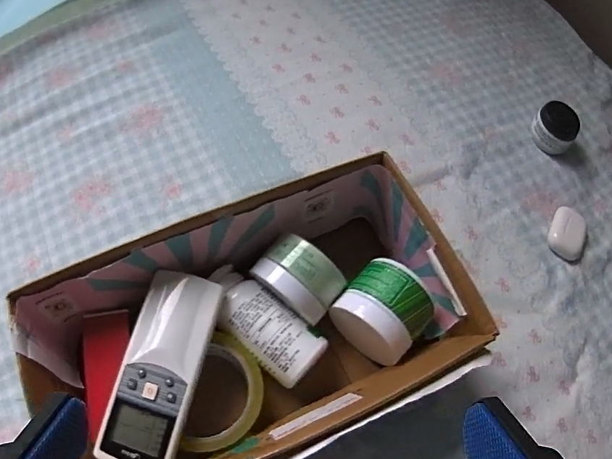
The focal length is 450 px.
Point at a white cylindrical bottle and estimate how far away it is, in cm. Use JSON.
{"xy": [273, 332], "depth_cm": 34.3}
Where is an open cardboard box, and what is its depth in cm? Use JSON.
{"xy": [411, 383], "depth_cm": 26.9}
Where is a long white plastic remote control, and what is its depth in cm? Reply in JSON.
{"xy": [161, 363], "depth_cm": 31.7}
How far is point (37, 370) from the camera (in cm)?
29.4
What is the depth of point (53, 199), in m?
0.44
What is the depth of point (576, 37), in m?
0.54
